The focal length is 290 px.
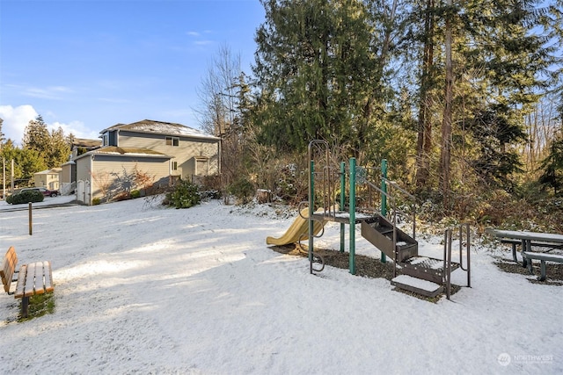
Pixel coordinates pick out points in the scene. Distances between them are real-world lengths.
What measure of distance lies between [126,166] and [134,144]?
9.65 ft

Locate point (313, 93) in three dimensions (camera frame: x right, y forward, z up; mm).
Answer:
(1305, 11852, 3825)

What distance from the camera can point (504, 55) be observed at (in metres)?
11.7

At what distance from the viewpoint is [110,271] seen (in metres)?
5.81

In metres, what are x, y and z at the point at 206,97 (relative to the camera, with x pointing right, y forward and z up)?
(-5.83, 22.61, 7.02)

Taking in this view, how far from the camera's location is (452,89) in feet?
35.3

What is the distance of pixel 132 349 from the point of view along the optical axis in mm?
3172

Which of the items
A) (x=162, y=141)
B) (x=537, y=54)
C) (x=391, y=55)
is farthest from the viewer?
(x=162, y=141)

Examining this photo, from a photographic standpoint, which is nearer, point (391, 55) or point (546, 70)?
point (546, 70)

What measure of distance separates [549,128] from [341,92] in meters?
13.2

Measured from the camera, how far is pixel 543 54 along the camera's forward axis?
35.0ft

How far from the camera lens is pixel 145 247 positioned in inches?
303

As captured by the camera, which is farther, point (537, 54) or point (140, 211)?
point (140, 211)

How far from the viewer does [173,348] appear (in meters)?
3.16

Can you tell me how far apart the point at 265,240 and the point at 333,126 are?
5988 millimetres

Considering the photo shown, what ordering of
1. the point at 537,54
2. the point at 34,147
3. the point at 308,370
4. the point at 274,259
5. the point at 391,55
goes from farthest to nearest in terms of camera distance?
the point at 34,147 → the point at 391,55 → the point at 537,54 → the point at 274,259 → the point at 308,370

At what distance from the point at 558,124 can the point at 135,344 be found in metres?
16.9

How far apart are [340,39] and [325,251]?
28.8 ft

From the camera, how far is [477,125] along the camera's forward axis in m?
11.0

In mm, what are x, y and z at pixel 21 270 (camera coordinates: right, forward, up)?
(-4227, 4742, -1359)

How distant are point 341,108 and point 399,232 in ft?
24.4

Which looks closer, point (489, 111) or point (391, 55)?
point (489, 111)

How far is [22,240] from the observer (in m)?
9.22
